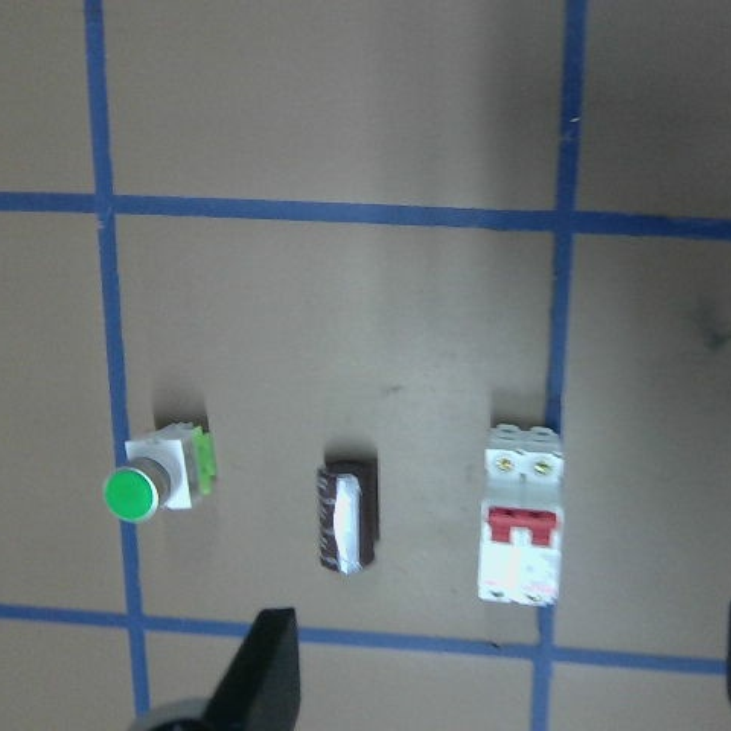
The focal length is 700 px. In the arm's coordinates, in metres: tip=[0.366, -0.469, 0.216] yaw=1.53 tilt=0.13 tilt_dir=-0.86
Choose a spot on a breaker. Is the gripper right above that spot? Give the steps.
Breaker: at (520, 552)
Spot straight below the gripper: (513, 400)
Gap right in the picture ≈ 0.005 m
Gap up in the picture ≈ -0.063 m
Picture right, in the arm's axes = (cos(yaw), sin(yaw)) = (cos(1.53), sin(1.53)) = (0.041, 0.999)
Picture up, in the arm's axes = (-sin(yaw), cos(yaw)) = (-0.999, 0.041)
Move = gap right × picture right + gap up × picture up = 0.005 × (0.041, 0.999) + (-0.063) × (-0.999, 0.041) = (0.063, 0.002) m
Target = tip + move = (0.366, -0.469) + (0.063, 0.002) = (0.429, -0.467) m
Distance to move = √(0.063² + 0.002²) = 0.063 m
Lined up (within 0.02 m)? 0.063 ≥ 0.02, so no
